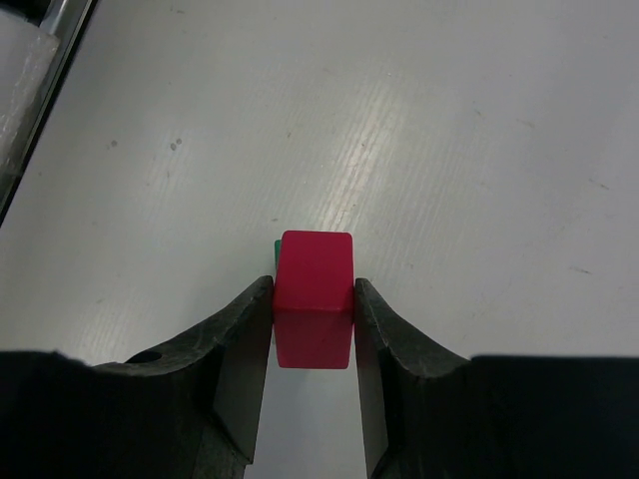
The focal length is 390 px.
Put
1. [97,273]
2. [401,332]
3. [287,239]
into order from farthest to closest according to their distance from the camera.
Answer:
[97,273], [287,239], [401,332]

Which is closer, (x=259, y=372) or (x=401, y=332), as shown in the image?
(x=401, y=332)

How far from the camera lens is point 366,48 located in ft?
0.897

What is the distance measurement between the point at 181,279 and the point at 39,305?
9.2 cm

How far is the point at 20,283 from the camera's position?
250 mm

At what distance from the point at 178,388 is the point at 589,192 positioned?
0.313 m

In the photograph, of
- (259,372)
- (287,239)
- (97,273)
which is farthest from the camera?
(97,273)

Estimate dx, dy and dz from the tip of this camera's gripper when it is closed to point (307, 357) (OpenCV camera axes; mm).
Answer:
(-3, 30, 8)

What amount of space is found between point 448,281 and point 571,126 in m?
0.146

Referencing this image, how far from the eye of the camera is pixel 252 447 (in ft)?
0.360

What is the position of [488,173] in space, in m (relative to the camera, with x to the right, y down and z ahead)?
(0.113, -0.045, 0.276)

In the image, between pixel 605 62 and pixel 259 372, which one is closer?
pixel 259 372

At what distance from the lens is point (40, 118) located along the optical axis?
25.5 centimetres

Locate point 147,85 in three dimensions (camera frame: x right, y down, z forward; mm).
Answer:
(-122, -102, 261)

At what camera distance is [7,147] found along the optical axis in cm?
25.0

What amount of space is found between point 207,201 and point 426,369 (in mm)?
223

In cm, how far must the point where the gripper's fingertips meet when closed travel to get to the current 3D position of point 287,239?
2.3

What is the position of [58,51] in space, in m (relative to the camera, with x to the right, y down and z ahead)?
(-0.179, -0.123, 0.257)

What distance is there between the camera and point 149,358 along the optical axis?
0.242 ft

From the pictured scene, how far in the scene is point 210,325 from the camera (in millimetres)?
96

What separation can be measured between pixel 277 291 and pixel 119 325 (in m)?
0.168

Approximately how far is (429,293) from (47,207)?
261 mm

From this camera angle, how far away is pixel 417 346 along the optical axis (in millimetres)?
82

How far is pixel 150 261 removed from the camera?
0.257 metres

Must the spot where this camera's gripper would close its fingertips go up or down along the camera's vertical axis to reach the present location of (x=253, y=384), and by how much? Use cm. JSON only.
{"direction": "down", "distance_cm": 2.2}

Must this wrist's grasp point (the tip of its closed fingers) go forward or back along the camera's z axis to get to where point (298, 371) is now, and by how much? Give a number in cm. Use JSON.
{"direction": "forward", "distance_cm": 11.1}

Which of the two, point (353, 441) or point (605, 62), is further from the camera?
point (605, 62)
